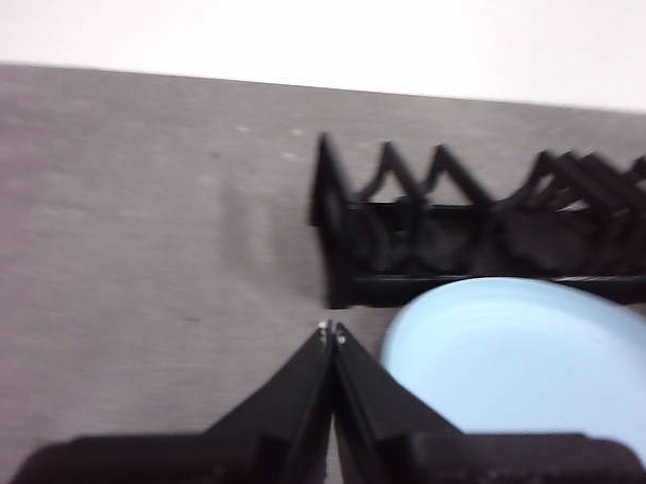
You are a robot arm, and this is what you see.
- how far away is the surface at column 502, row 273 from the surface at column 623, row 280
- Approximately 3.5 in.
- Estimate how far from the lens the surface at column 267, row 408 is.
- The surface at column 267, row 408 sits about 3.4 in away.
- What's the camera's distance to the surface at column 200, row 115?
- 23.5 in, roughly.
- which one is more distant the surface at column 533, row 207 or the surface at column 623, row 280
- The surface at column 533, row 207, I'd say.
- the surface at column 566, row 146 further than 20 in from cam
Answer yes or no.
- Yes.
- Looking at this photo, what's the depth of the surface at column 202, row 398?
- Roughly 10.5 in.
